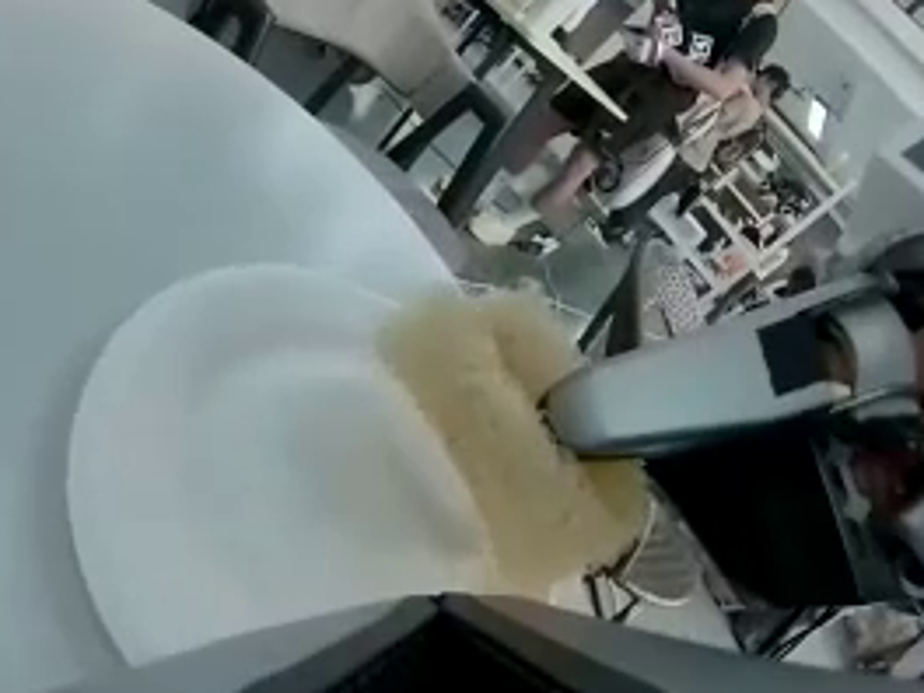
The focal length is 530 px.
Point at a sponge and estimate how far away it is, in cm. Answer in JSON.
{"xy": [474, 362], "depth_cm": 16.1}
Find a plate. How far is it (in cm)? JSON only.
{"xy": [257, 474], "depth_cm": 13.8}
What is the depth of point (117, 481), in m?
0.113
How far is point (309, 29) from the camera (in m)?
0.716
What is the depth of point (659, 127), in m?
1.746
